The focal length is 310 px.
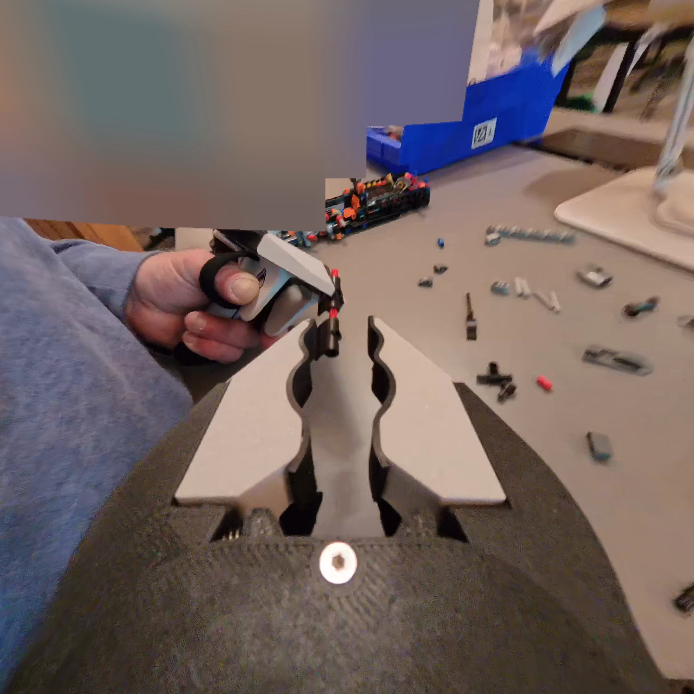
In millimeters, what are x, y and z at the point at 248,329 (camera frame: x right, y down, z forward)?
(-80, -14, 249)

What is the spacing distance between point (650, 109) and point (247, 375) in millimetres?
3139

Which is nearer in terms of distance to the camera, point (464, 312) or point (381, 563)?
point (381, 563)

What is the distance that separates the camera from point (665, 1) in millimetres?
245

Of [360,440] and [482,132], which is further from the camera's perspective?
[482,132]

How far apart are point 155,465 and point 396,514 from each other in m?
0.150

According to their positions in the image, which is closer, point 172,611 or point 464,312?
point 172,611

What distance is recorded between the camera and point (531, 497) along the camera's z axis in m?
0.064

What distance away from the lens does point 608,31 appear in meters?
1.233

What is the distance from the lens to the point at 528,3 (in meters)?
0.406

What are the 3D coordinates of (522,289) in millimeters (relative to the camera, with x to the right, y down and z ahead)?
(161, -52, 284)

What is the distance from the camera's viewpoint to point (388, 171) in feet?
1.807

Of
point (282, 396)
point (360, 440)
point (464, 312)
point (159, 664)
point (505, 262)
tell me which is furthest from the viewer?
point (505, 262)

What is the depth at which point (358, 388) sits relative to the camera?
246 mm

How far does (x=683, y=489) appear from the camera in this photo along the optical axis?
165mm

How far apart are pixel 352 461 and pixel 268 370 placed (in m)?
0.133

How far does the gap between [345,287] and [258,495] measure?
295 millimetres

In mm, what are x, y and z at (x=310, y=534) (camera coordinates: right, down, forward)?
(-22, 111, 181)

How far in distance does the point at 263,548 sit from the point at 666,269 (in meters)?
0.383

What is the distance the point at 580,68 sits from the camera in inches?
120.67

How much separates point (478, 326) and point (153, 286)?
265 mm

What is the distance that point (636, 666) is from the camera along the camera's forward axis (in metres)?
0.043

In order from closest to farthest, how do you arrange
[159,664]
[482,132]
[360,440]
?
1. [159,664]
2. [360,440]
3. [482,132]
